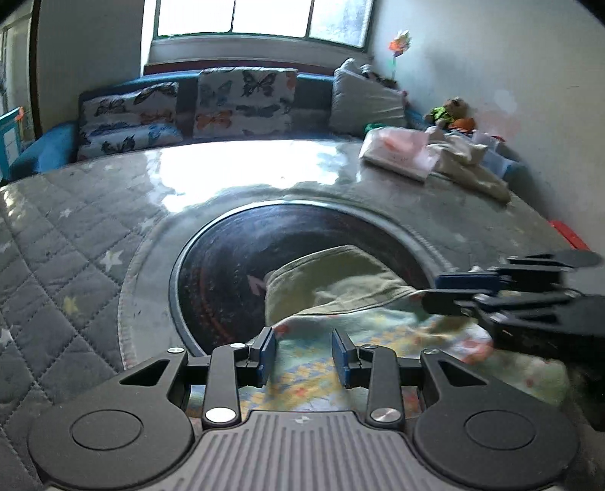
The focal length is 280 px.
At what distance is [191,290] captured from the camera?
208 millimetres

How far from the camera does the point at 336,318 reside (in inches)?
6.88

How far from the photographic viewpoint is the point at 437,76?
1785 mm

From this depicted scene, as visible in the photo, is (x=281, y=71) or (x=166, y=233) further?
(x=281, y=71)

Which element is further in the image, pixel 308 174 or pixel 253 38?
pixel 253 38

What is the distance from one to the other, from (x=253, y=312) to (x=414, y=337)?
0.375ft

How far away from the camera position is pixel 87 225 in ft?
0.817

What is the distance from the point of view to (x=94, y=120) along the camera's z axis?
1.179 metres

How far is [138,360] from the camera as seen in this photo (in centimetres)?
15.0

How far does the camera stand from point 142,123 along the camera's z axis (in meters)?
1.318

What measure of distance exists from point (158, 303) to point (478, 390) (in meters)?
0.204

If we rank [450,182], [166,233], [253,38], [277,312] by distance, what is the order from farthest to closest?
1. [253,38]
2. [450,182]
3. [166,233]
4. [277,312]

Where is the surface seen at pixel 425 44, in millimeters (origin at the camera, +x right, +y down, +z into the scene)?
(1020, -1723, 1773)

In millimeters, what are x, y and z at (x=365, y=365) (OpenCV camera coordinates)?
(23, 45, 97)

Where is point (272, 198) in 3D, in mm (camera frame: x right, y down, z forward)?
(-36, -56, 333)

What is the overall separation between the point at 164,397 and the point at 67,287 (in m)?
0.207

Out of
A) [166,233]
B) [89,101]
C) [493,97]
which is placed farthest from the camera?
[493,97]

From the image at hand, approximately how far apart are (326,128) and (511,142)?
4.153 feet

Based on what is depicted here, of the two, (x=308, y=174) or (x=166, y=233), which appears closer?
(x=166, y=233)

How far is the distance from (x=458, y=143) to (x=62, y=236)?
0.734m

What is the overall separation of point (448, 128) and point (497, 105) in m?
0.426

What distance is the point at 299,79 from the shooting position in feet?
5.437

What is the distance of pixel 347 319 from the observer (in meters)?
0.175
